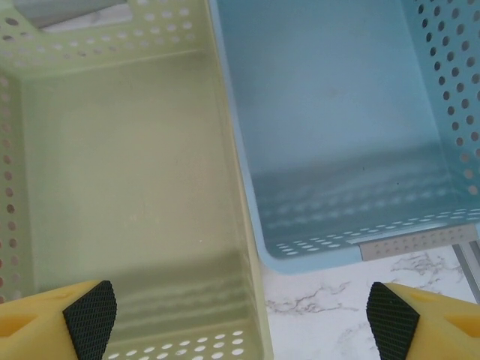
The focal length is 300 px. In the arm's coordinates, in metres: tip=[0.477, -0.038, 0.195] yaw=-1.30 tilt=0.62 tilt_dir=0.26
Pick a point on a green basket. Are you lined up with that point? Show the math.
Green basket: pixel (112, 187)
Where the gripper would land if lowered vertically: (241, 254)
Gap right in the picture ≈ -0.122 m
Gap up in the picture ≈ 0.061 m
Picture right, in the arm's axes = (cos(yaw), sin(yaw)) = (cos(-1.30), sin(-1.30)) = (0.267, -0.964)
Picture up, in the arm's axes = (-sin(yaw), cos(yaw)) = (0.964, 0.267)
Move = gap right * picture right + gap up * picture up = -0.122 * (0.267, -0.964) + 0.061 * (0.964, 0.267) = (0.026, 0.134) m
Goal = tip + move = (0.477, -0.038) + (0.026, 0.134) = (0.503, 0.096) m
Distance to move = sqrt(0.026^2 + 0.134^2) = 0.136 m
Lined up (within 0.02 m)? 0.136 >= 0.02, so no
